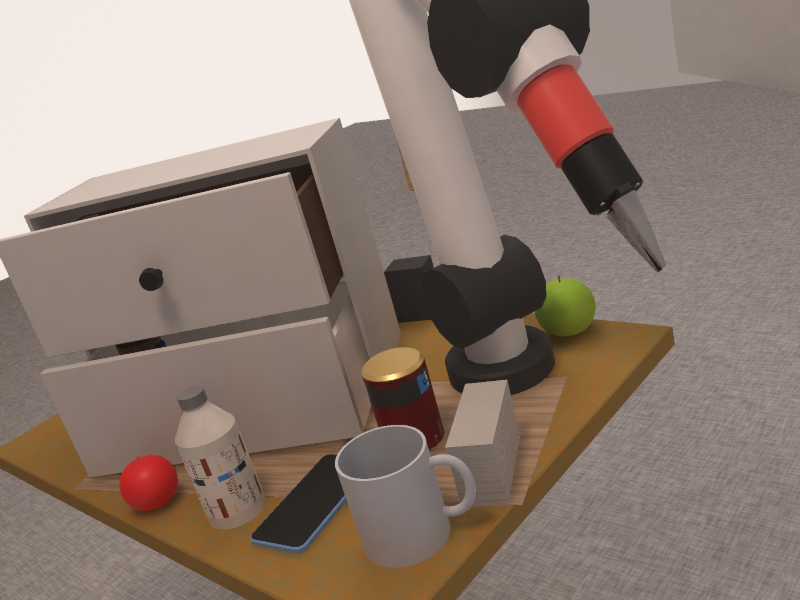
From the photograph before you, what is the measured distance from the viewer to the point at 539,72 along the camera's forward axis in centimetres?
73.4

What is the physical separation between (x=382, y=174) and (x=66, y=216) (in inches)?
156.39

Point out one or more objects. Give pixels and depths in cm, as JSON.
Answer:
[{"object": "can", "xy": [403, 392], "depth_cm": 88.4}, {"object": "box", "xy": [408, 287], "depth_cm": 125.1}]

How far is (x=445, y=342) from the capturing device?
1176mm

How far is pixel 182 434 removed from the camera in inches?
33.56

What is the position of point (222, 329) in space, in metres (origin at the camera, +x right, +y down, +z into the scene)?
(-0.258, 0.043, 1.158)

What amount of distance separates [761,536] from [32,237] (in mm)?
1332

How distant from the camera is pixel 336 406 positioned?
0.96m

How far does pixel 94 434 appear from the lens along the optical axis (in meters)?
1.03

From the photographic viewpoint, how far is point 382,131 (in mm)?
6432

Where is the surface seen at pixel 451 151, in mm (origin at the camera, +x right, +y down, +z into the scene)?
(60, -173, 931)

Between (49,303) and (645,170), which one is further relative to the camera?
(645,170)

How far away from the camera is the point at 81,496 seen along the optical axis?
1.03 metres

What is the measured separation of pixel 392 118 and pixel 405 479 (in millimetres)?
438

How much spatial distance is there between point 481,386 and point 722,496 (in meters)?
0.96

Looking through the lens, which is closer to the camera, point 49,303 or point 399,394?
point 399,394

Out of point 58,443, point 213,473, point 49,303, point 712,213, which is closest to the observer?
point 213,473

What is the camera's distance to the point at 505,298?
96.1cm
